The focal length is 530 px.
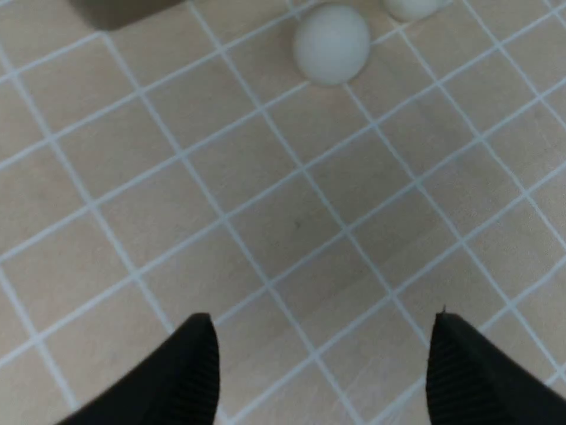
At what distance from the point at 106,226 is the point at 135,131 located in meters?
0.051

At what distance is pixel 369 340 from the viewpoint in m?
0.257

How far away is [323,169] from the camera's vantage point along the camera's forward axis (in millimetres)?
282

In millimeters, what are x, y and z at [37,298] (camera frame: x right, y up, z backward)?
(-108, -38, -242)

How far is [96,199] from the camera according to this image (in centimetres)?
25.9

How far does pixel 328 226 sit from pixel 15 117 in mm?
160

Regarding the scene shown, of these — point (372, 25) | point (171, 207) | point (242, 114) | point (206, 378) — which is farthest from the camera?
point (372, 25)

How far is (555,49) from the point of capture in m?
0.331

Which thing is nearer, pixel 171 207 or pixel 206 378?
pixel 206 378

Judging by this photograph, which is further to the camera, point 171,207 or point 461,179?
point 461,179

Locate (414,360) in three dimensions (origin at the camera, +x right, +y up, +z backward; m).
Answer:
(0.064, -0.073, -0.257)

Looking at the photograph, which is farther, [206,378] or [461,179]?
[461,179]

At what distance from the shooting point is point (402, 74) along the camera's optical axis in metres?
0.308

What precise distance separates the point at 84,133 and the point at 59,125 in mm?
12

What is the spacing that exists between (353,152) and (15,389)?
19.3 cm

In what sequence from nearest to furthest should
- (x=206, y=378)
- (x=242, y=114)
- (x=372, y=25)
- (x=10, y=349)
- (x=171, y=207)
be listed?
(x=206, y=378) → (x=10, y=349) → (x=171, y=207) → (x=242, y=114) → (x=372, y=25)

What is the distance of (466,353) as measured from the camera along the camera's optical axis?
9.3cm

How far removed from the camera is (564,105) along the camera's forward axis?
0.318 m

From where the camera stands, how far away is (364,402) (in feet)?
0.810

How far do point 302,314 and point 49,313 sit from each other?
0.112 meters

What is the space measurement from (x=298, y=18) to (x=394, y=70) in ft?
0.206

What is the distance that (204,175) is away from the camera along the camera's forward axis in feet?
0.888

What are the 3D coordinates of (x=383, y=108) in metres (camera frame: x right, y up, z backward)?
(0.057, 0.059, -0.299)
